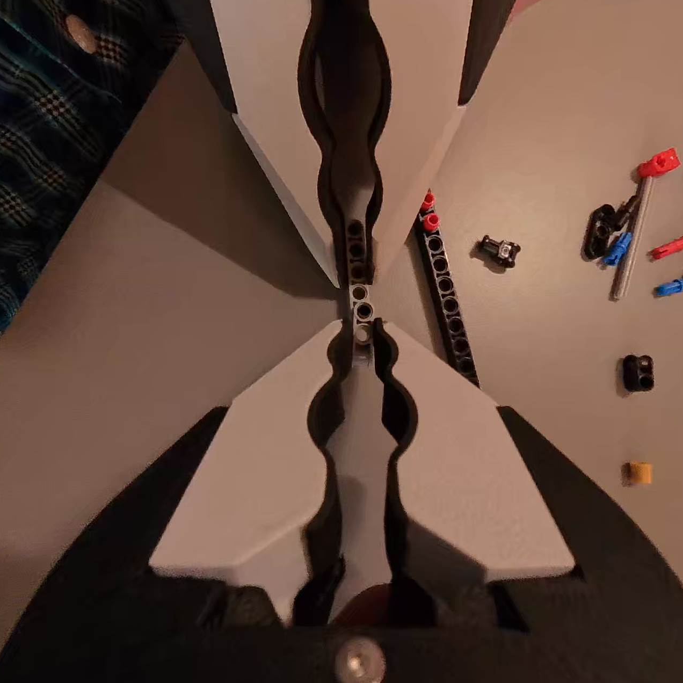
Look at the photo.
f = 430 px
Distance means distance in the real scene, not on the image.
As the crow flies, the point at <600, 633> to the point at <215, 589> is 2.0 in.
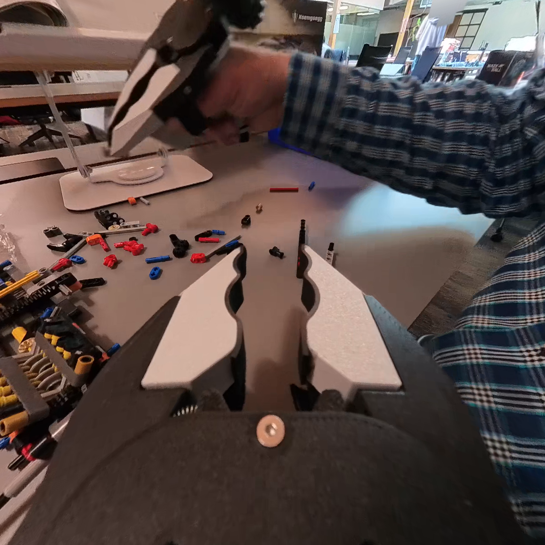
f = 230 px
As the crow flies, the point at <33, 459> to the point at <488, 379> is 9.1 in.
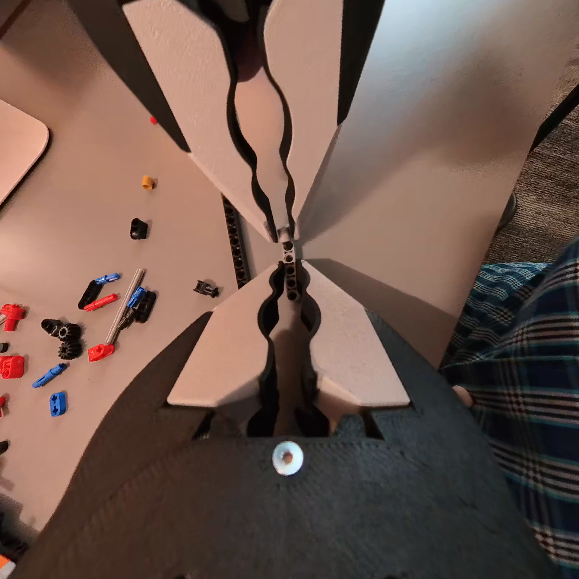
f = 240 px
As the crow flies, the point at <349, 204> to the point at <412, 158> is 2.0 in.
